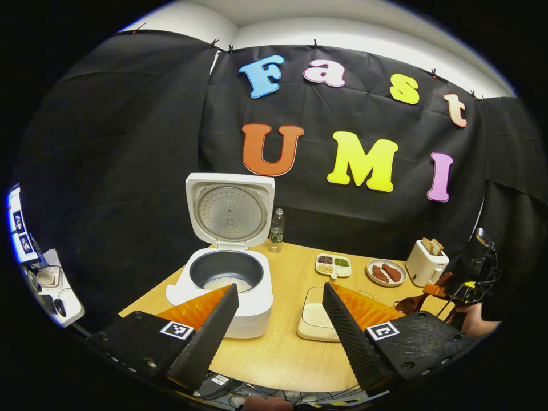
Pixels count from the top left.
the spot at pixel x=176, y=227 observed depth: 0.848 m
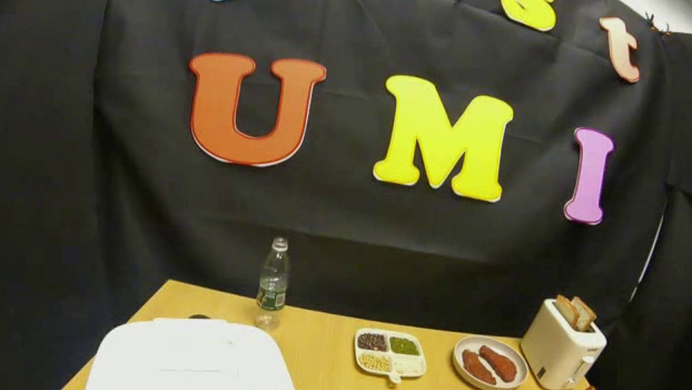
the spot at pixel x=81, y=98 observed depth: 0.612 m
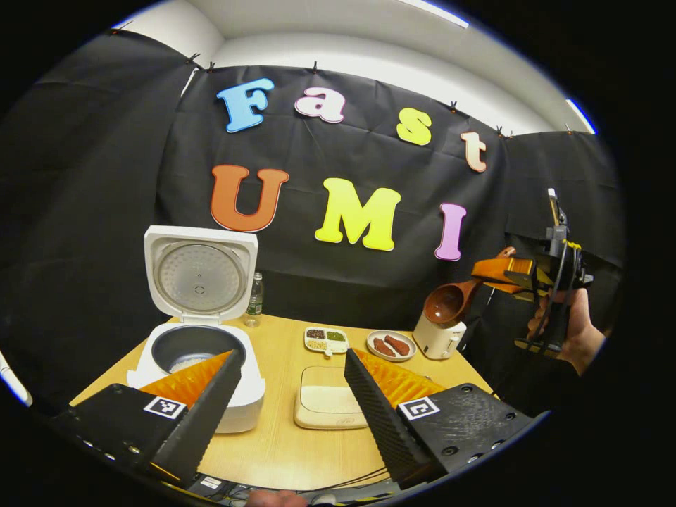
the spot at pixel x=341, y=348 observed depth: 0.634 m
